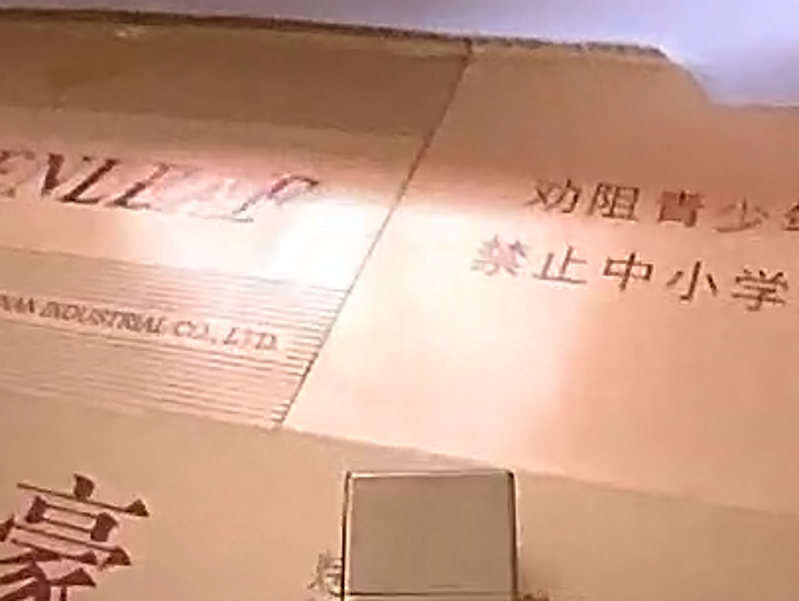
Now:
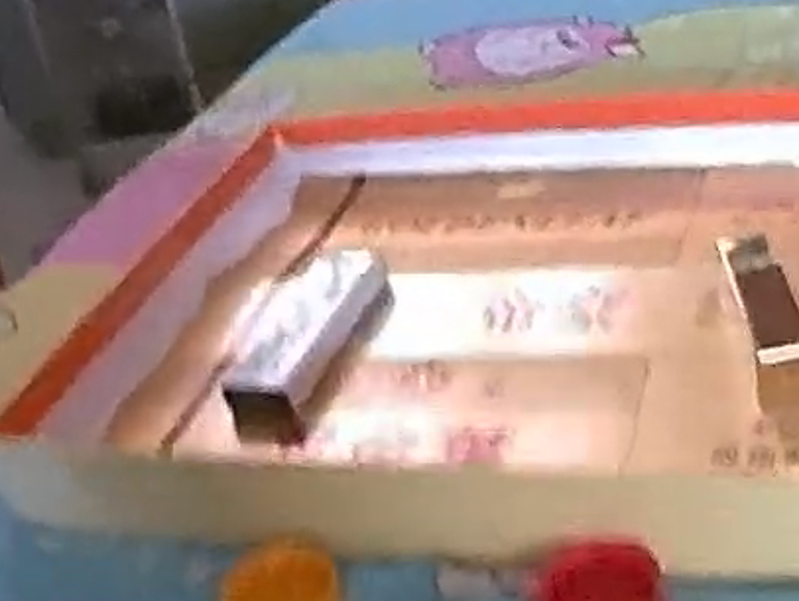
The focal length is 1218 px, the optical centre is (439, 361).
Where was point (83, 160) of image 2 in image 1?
out of view
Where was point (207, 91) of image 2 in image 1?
out of view
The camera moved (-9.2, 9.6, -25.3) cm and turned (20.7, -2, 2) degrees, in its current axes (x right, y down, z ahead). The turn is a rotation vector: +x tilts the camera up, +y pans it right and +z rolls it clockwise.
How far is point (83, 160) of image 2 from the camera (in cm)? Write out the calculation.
In image 1: out of view, so can't triangulate
Depth by eye ≈ 236.5 cm
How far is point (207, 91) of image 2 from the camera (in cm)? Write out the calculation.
In image 1: out of view, so can't triangulate
Depth by eye ≈ 214.9 cm
